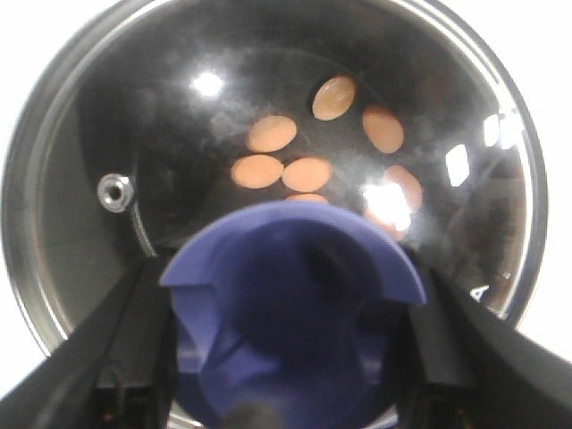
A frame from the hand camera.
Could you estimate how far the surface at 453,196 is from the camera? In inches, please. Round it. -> 7 in
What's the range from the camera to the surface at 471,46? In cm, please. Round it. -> 14 cm
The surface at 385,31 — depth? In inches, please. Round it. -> 6 in
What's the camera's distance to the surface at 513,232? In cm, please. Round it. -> 16 cm
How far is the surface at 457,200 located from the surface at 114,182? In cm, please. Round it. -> 15 cm
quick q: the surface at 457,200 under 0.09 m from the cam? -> no
